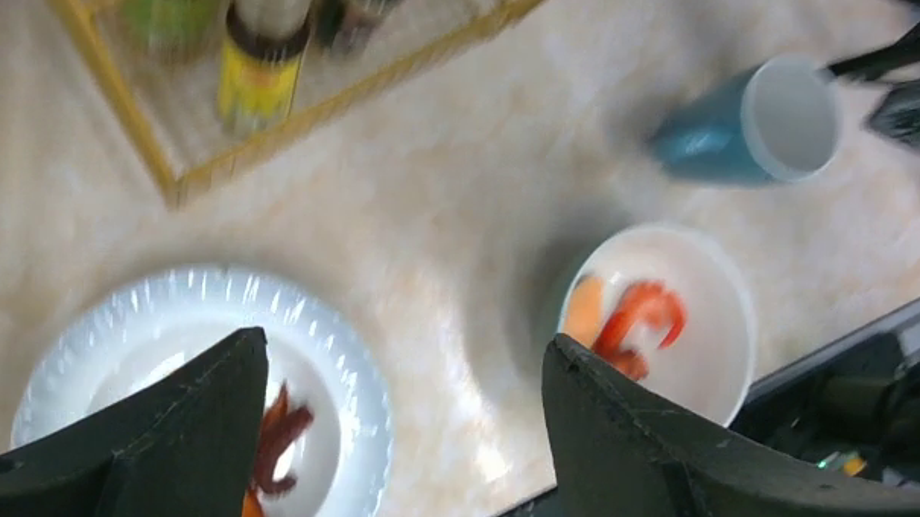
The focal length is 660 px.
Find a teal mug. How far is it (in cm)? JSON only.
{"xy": [751, 136], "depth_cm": 41.6}
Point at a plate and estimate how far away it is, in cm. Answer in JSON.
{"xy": [166, 317], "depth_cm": 36.9}
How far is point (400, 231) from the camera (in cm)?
45.1
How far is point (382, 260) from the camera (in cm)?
44.7
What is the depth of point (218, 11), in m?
0.34
